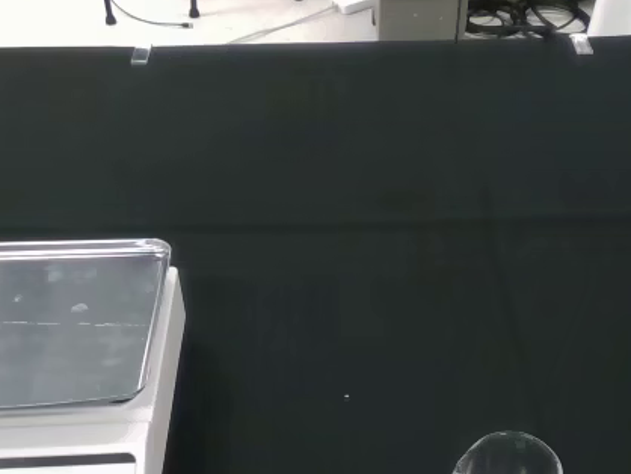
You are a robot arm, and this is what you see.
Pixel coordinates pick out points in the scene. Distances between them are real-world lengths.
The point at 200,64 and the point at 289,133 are 170 mm apart.
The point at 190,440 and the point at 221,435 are 20 mm apart.
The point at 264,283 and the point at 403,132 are 255 mm apart.
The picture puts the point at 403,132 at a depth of 910 mm.
